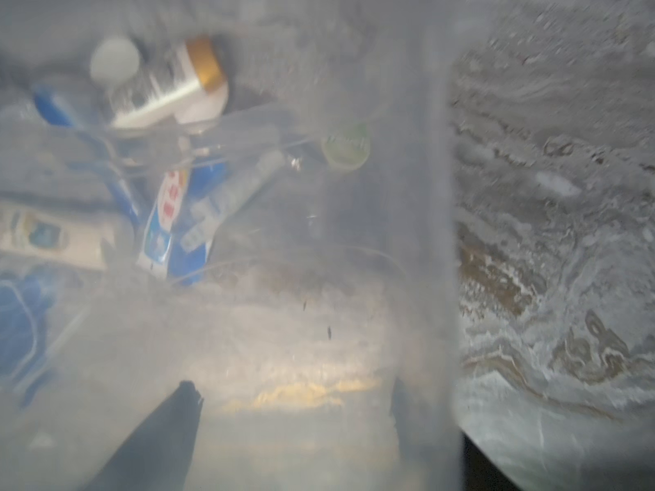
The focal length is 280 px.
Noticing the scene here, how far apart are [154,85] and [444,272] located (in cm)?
27.2

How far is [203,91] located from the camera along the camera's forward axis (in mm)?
213

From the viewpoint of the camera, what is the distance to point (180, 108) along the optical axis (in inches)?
8.39

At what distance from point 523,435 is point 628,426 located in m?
0.07

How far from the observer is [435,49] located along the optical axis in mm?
228

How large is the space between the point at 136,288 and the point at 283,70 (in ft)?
0.67

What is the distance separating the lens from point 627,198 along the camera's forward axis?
0.23m

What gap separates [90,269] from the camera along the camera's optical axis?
20.2 centimetres

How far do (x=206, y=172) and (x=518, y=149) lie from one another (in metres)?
0.24

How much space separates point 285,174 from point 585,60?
24.7cm

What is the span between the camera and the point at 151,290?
20.7 centimetres

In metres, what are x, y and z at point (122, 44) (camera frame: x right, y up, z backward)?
(-0.178, 0.163, -0.219)

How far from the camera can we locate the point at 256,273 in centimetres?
21.1

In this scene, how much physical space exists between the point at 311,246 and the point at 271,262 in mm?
34

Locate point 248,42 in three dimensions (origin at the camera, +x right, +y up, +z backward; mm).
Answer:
(-67, 159, -223)

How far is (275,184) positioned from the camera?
0.21 m

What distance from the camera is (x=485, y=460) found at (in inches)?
2.66

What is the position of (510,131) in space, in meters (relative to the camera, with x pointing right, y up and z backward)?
(0.142, 0.083, -0.229)
